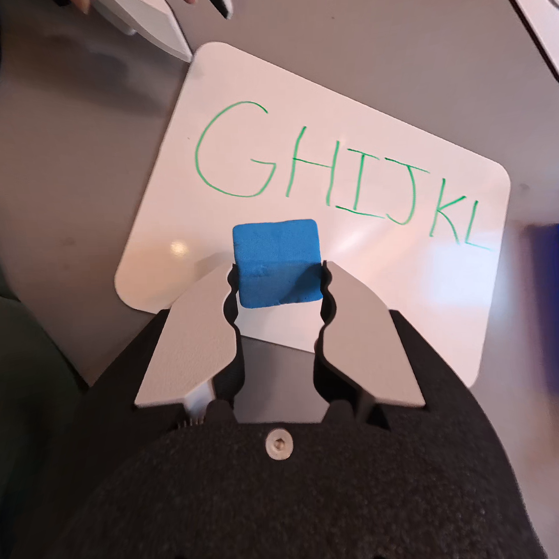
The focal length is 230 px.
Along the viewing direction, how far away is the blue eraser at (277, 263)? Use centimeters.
The camera is 13.4 centimeters from the blue eraser at (277, 263).
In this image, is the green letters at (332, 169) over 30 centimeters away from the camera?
no
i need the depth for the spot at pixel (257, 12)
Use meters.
Close to 0.207 meters.
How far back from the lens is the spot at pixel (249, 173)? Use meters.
Roughly 0.195 meters from the viewpoint.
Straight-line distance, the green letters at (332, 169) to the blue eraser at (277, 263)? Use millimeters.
That's roughly 125 millimeters.
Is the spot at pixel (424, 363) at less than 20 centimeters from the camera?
yes
